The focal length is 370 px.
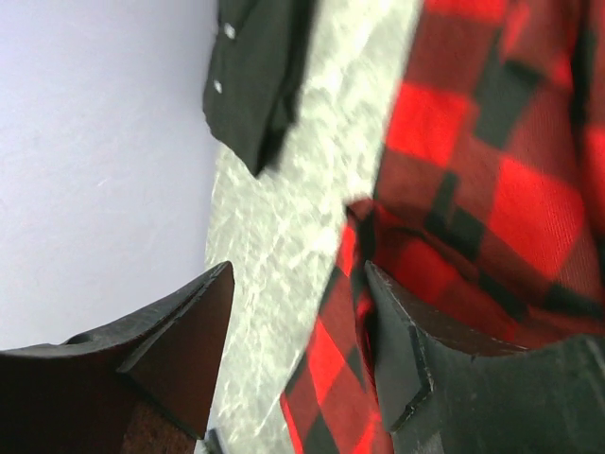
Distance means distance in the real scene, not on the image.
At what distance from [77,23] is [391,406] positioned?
0.61 metres

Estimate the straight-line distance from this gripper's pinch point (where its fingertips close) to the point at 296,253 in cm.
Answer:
23.1

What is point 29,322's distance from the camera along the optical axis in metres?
0.61

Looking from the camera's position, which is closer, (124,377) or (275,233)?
(124,377)

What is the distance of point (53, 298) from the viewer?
613mm

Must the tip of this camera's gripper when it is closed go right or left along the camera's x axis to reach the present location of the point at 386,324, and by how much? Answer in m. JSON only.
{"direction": "right", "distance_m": 0.026}

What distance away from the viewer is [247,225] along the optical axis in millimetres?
500

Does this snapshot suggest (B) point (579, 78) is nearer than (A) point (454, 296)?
Yes

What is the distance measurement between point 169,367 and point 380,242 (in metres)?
0.15

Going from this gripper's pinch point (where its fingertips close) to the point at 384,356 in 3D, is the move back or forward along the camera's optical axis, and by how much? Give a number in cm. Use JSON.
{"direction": "back", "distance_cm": 4.6}

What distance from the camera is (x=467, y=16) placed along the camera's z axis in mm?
184

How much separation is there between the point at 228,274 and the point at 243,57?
34.4 cm

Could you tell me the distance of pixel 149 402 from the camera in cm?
7.3

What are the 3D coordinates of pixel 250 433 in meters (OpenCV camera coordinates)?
(-0.080, 0.276, 0.488)

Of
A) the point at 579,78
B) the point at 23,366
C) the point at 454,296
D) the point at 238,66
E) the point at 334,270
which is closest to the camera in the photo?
the point at 23,366

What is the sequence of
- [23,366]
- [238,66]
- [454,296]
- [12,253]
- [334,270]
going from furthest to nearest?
[12,253]
[238,66]
[334,270]
[454,296]
[23,366]

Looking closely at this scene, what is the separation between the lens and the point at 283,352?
0.41 m

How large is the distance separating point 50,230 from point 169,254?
0.610ft

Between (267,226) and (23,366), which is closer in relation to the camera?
(23,366)

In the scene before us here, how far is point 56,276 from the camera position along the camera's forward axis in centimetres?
60.2

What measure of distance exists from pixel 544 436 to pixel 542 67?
0.15 m

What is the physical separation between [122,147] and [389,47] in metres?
0.47

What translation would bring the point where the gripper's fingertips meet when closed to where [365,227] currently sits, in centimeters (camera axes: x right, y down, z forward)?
(3.7, -1.7, 6.6)

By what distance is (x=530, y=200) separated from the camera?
15.1 centimetres

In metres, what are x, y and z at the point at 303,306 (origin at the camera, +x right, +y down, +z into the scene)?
(-0.006, 0.080, 0.365)

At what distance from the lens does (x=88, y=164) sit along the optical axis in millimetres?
562

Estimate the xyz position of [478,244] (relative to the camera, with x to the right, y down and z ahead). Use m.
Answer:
(0.079, 0.009, 0.174)
